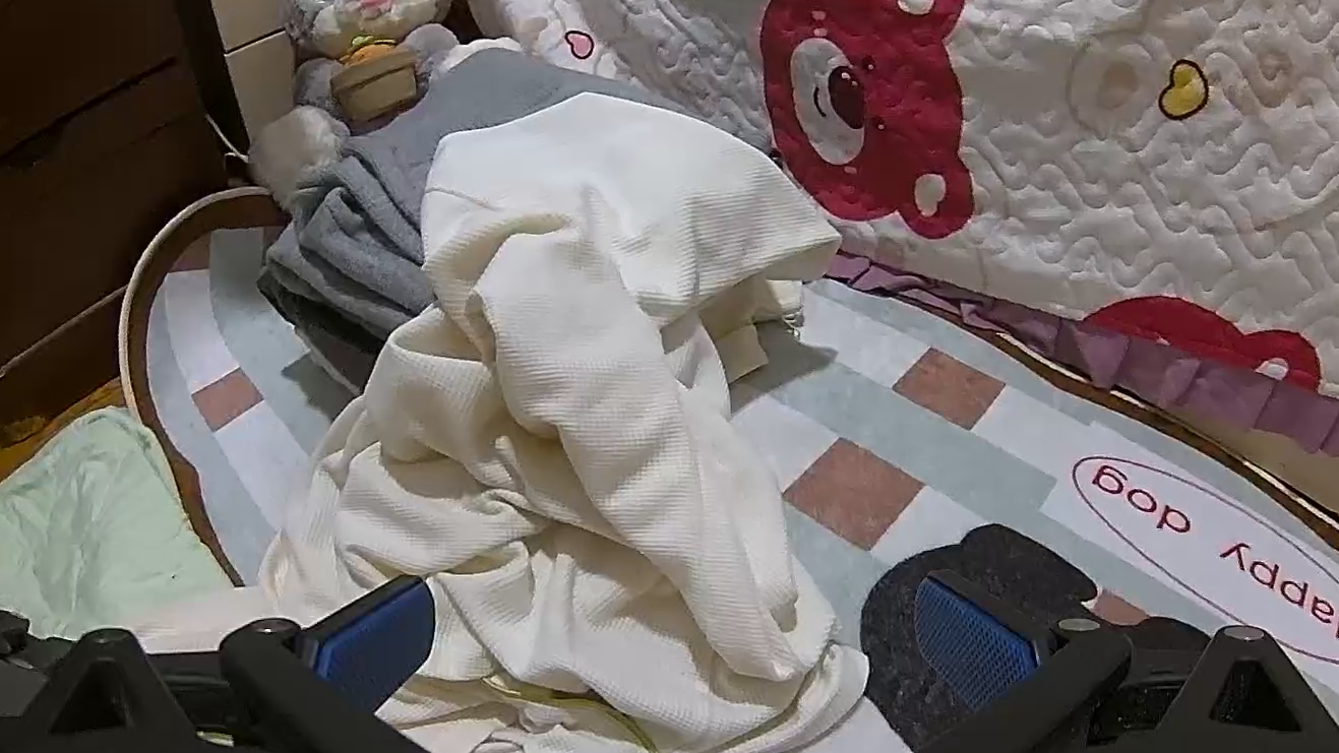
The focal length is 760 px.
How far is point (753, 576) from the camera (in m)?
0.35
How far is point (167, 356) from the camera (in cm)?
59.7
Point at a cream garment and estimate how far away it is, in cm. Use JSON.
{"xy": [539, 450], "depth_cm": 35.5}
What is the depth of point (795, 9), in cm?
56.6
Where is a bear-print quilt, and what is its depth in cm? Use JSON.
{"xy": [1109, 14], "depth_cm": 38.5}
